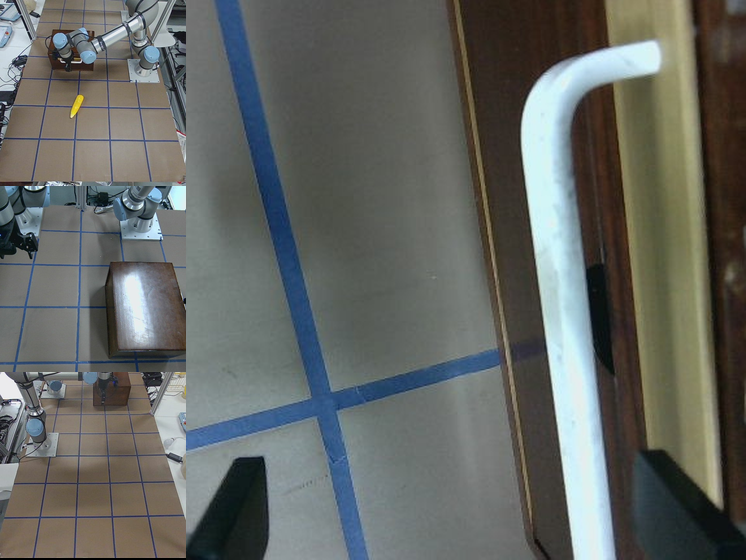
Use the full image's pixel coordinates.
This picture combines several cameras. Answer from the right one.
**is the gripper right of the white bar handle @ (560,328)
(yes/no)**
no

